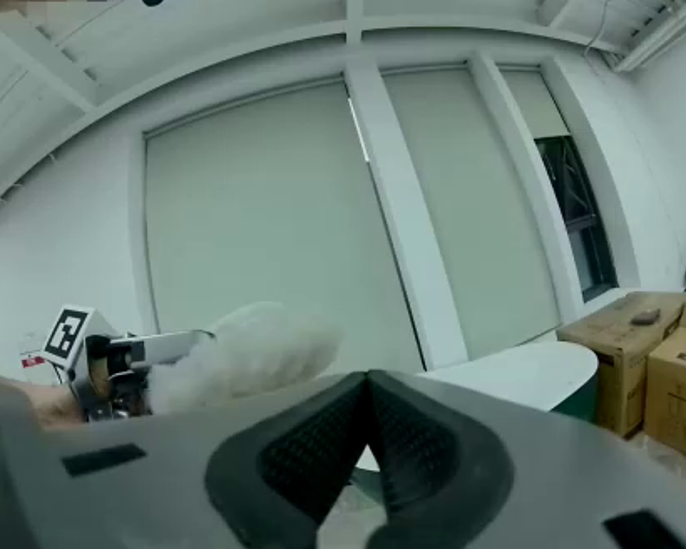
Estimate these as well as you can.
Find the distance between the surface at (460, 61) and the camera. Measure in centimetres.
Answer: approx. 136.5 centimetres
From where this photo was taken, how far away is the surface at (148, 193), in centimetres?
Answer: approx. 143.7 centimetres
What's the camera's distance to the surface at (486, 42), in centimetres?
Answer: approx. 121.8 centimetres
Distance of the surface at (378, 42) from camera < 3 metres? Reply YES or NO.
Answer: YES
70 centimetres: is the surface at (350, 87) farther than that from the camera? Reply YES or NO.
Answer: YES
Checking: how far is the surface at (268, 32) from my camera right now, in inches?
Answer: approx. 42.2 inches
